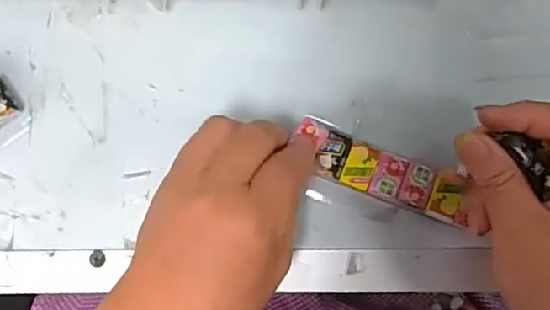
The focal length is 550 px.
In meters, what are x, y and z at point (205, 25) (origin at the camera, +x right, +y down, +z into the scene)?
(-0.042, -0.079, 0.334)

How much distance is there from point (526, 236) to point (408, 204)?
7.1cm

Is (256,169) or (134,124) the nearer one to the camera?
(256,169)

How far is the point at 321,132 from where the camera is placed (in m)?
0.31

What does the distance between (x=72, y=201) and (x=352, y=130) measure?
17.4 cm

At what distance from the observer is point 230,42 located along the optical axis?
333 millimetres

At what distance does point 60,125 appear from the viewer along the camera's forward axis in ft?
1.09

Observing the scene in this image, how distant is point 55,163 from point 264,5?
0.523 ft

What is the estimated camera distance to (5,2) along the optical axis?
0.34 m

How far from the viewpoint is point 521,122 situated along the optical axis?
0.831 ft

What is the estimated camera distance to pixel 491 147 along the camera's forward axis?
0.26 metres

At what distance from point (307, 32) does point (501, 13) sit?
0.373 ft

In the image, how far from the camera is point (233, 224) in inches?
9.25

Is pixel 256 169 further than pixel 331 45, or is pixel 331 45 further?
pixel 331 45

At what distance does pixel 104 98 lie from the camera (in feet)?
1.09

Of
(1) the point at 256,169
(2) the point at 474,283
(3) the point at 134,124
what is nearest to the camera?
(1) the point at 256,169

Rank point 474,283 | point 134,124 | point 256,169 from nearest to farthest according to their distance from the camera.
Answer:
point 256,169
point 474,283
point 134,124

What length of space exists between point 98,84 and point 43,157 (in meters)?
0.06

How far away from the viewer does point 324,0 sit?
328 millimetres

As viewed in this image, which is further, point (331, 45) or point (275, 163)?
point (331, 45)

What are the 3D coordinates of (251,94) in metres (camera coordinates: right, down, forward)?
(-0.014, -0.036, 0.330)

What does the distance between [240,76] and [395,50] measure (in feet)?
0.31

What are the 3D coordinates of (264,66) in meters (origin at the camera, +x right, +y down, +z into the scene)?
(-0.006, -0.054, 0.330)
